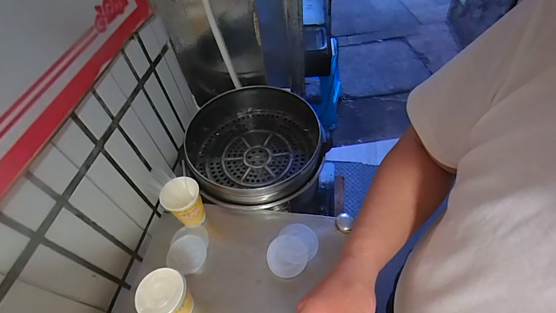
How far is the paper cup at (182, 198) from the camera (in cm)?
62.8
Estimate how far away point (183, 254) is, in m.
0.605
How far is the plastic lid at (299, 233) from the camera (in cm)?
60.0
